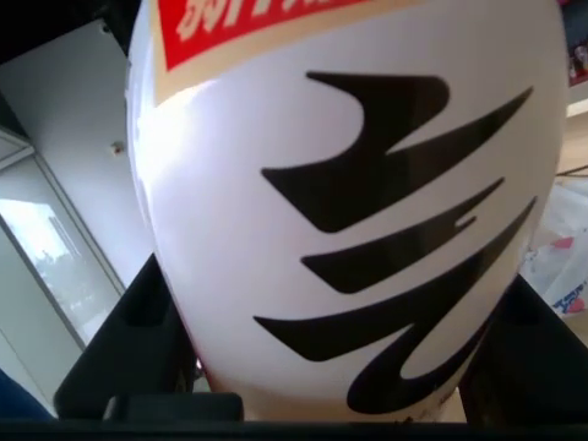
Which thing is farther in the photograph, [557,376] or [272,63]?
[557,376]

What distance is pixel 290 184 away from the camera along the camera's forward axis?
53 mm

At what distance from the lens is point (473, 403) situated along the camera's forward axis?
86 mm

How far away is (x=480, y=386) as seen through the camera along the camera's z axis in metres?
0.082

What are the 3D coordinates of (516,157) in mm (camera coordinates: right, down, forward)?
(31, -9, 57)

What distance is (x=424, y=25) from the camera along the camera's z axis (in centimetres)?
4.8

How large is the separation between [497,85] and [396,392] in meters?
0.054

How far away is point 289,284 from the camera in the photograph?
6.0cm

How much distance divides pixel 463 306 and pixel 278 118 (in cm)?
4.4

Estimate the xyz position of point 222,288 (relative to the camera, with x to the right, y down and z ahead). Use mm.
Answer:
(-12, 11, 64)

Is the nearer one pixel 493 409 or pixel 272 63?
pixel 272 63

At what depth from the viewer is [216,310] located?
0.222 feet

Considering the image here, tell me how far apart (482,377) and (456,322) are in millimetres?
22

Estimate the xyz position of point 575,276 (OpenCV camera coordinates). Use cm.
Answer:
(28.7, 5.7, 41.1)

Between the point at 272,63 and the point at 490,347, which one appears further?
the point at 490,347

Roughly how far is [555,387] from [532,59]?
0.054 meters

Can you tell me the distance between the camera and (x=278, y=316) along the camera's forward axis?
0.064 metres

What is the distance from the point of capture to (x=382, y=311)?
0.207 feet

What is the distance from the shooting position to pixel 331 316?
0.063m

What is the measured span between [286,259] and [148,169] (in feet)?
0.082
